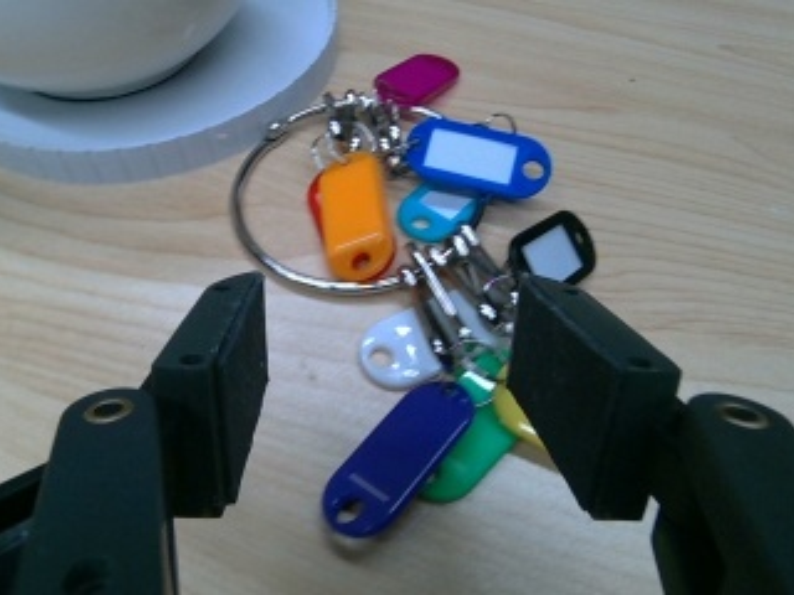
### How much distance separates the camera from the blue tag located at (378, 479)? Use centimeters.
12.7

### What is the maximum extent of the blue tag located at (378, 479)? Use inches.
1.8

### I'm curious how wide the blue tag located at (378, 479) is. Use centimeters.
1.7

